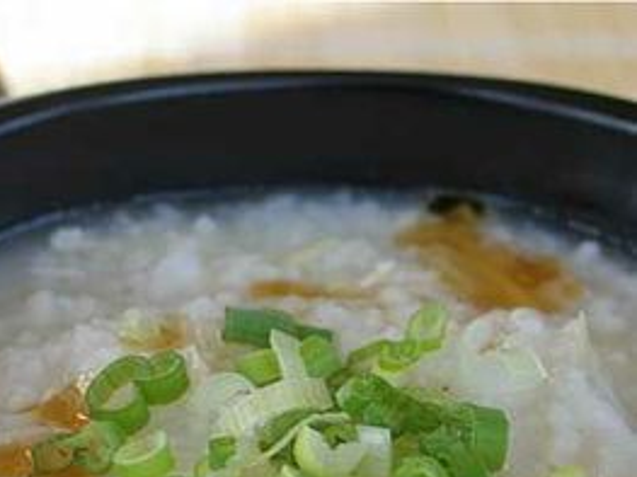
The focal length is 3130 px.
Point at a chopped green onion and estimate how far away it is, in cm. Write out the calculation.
Location: (262, 325)
Edge pixels: (224, 325), (333, 335)
Size in pixels = sqrt((333 - 224)**2 + (335 - 325)**2) = 109 px
Actual size ~ 1.5 cm
Depth = focal length * actual size / size in pixels = 3130 * 1.5 / 109 = 43.1 cm
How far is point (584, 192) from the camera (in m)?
0.468
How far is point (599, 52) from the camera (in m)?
0.629
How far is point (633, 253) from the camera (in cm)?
46.8
